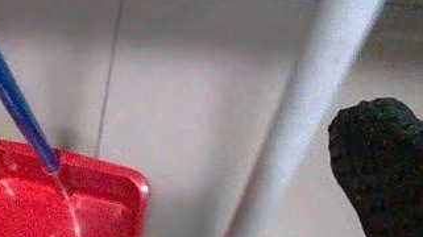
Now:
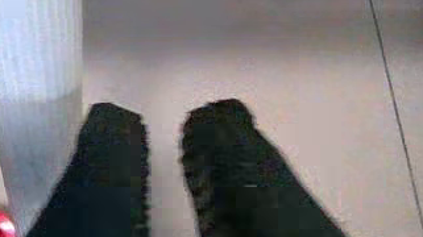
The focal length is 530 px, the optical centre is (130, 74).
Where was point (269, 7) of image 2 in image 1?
[381, 25]
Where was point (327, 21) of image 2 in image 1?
out of view
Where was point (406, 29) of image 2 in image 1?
out of view
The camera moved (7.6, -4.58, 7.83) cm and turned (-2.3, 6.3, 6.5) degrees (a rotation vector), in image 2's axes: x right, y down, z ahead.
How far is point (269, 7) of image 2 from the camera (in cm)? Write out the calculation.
Same point in image 1: (381, 25)
Lens distortion: small
Corrected for the turn = (381, 25) rotated by (2.3, -6.3, -6.5) degrees = (306, -18)
Shift in x = 306 - 269 = 37 px
Pixels from centre = 306 - 130 = 176 px
Depth = (focal length * move right - pixels from centre * move ahead) / shift = (530 * 7.6 - 176 * 7.83) / 37 = (4028 - 1378.08) / 37 = 2649.92 / 37 = 71.6 cm
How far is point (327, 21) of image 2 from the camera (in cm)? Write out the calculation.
Same point in image 1: out of view, so can't triangulate
Depth ~ 69.8 cm
